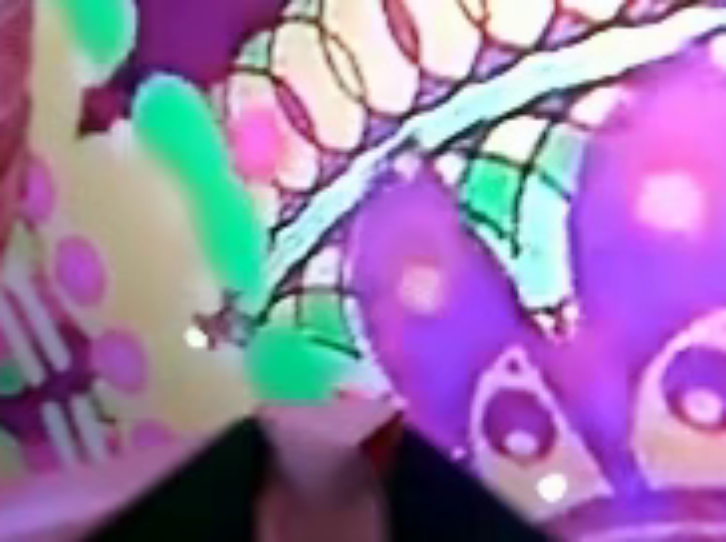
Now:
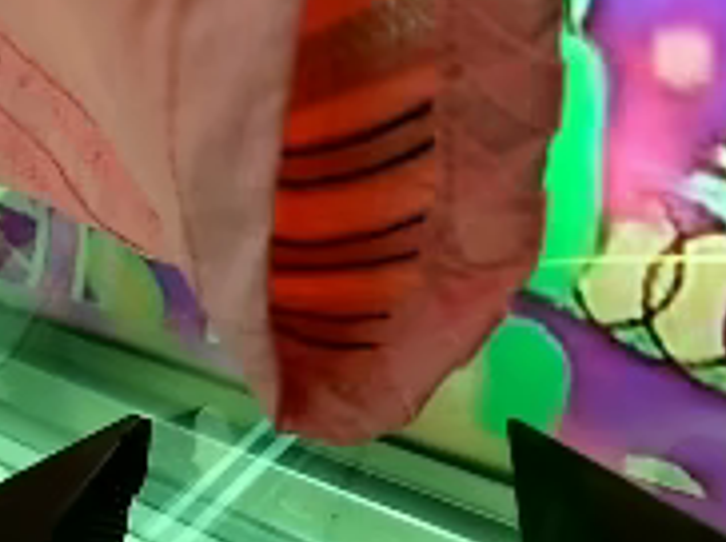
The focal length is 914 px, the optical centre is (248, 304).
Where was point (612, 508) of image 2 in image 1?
on the gripper
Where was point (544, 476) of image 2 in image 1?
on the gripper
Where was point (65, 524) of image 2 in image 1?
on the gripper
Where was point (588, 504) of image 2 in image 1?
on the gripper
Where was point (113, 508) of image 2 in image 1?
on the gripper
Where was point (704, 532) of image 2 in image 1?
on the gripper
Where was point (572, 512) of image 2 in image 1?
on the gripper
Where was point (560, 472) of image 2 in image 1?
on the gripper
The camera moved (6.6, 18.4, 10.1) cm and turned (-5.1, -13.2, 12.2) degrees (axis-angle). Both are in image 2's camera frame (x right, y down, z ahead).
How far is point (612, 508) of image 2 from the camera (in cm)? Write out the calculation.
Match in image 1: it moves with the camera, so can't triangulate
Estimated depth ≈ 12.6 cm
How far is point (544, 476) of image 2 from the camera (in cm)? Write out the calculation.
Match in image 1: it moves with the camera, so can't triangulate
Estimated depth ≈ 14.4 cm
